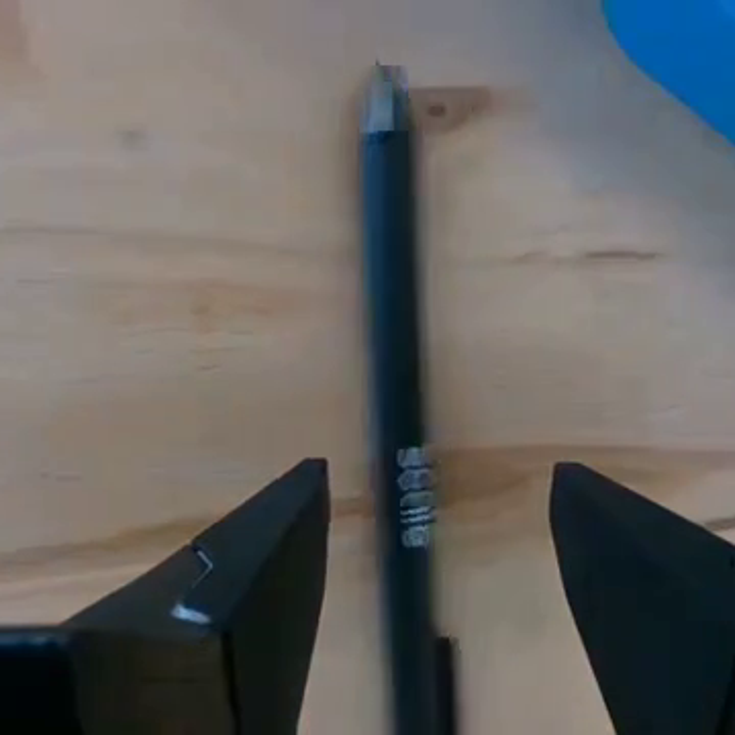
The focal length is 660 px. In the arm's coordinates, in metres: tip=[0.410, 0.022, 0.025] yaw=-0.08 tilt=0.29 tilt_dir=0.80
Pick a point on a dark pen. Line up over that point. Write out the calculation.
Dark pen: at (393, 350)
Going straight down, the gripper lands at: (422, 468)
Offset right in the image ≈ -0.005 m
Offset up in the image ≈ 0.023 m
Image right, in the arm's axes = (cos(yaw), sin(yaw)) = (cos(-0.08), sin(-0.08)) = (0.997, -0.080)
Image up, in the arm's axes = (-sin(yaw), cos(yaw)) = (0.080, 0.997)
Move = offset right * image right + offset up * image up = -0.005 * (0.997, -0.080) + 0.023 * (0.080, 0.997) = (-0.003, 0.023) m
New position = tip + move = (0.410, 0.022) + (-0.003, 0.023) = (0.407, 0.045) m
Length of the move = sqrt((-0.003)^2 + 0.023^2) = 0.023 m
Lined up to begin with (within 0.02 m)? 0.023 >= 0.02, so no
